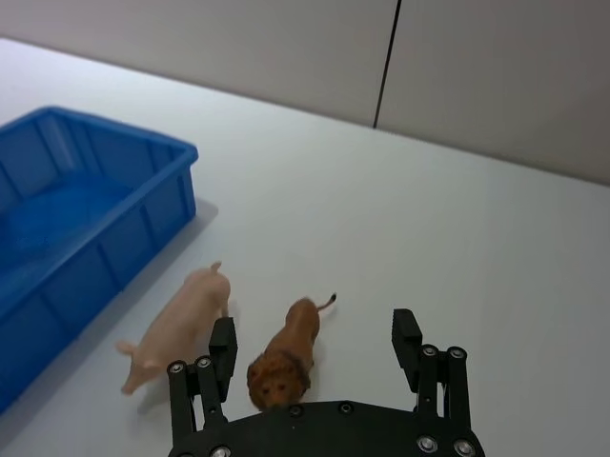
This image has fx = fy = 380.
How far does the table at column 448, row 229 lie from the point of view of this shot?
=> Approximately 38 centimetres.
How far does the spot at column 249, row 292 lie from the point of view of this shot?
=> Approximately 31 centimetres.
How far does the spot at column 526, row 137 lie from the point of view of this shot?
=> Approximately 46 centimetres.
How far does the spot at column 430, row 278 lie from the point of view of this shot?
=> Approximately 33 centimetres.
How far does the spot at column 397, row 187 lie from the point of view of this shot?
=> Approximately 43 centimetres.
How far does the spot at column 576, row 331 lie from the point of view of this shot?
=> Approximately 29 centimetres.
